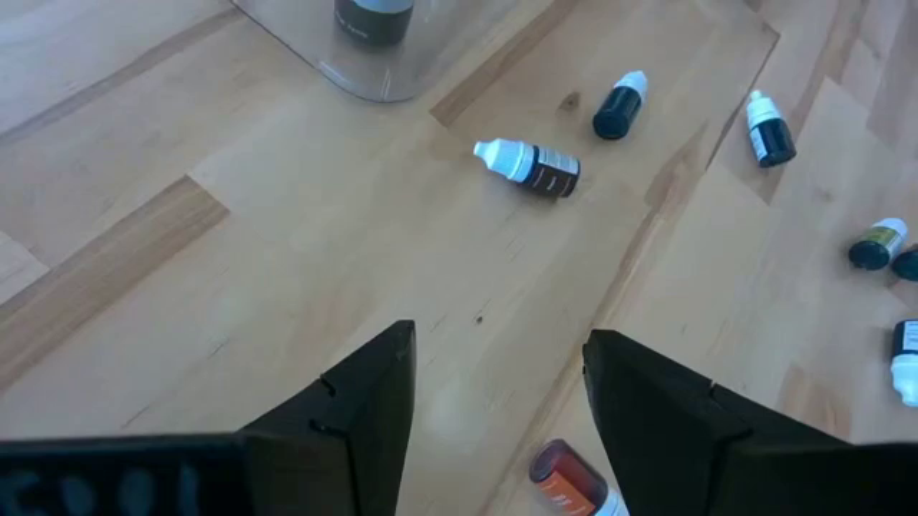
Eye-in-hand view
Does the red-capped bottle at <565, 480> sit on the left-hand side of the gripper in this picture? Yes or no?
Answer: no
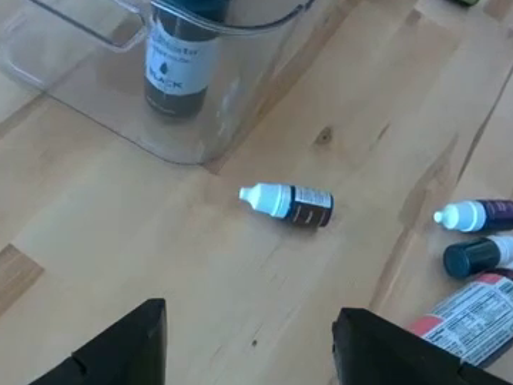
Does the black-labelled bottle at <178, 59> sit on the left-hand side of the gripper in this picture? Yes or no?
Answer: yes
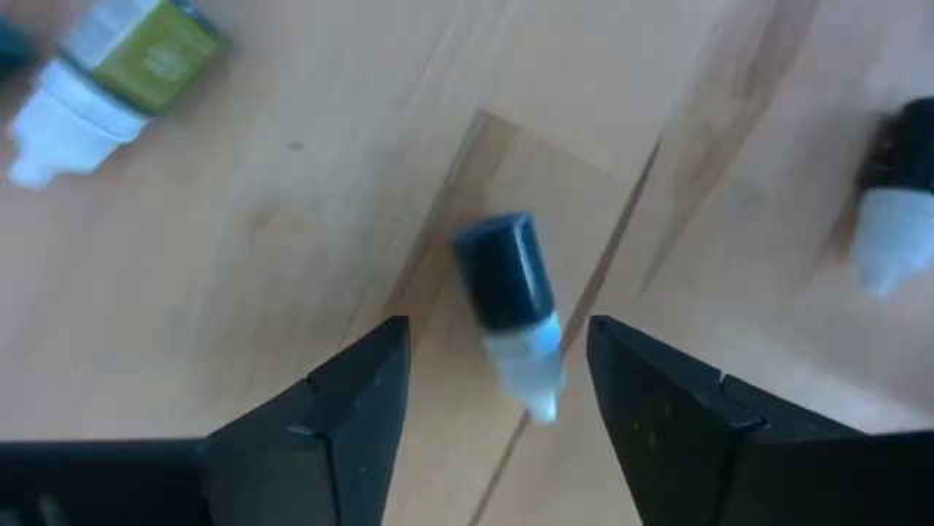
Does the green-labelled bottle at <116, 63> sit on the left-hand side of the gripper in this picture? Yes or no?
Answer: yes
